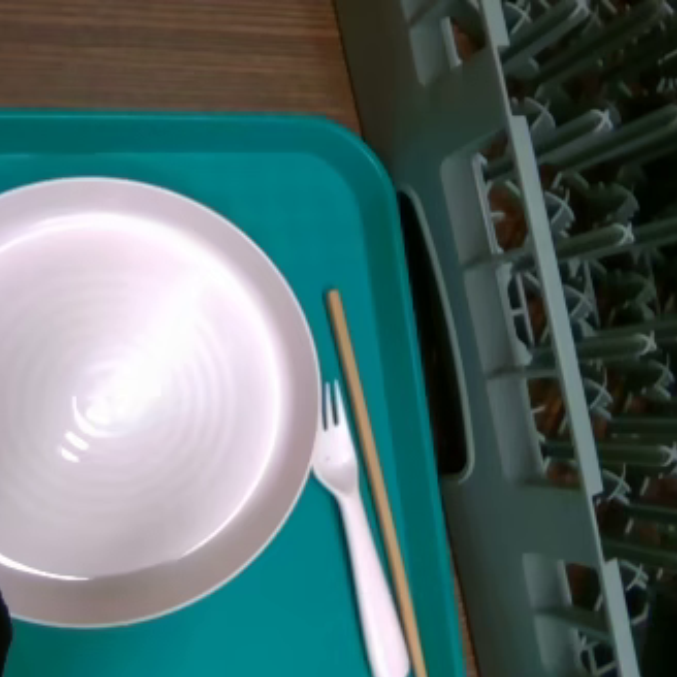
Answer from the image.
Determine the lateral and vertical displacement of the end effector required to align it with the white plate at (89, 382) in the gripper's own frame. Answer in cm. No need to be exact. Go 10 centimetres to the left and 6 centimetres down.
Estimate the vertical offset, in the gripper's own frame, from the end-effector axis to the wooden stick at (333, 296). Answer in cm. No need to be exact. Move the gripper 4 centimetres down.
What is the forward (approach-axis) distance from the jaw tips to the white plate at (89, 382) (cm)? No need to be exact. Something like 19 centimetres.
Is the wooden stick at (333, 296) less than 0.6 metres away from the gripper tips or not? yes
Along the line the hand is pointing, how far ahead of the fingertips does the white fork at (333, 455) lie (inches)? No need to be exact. Around 8 inches to go.
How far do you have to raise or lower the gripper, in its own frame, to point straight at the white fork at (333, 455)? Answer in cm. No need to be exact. The TCP, moving up or down in the gripper's own frame to center on the white fork at (333, 455), needs to go 11 centimetres down.
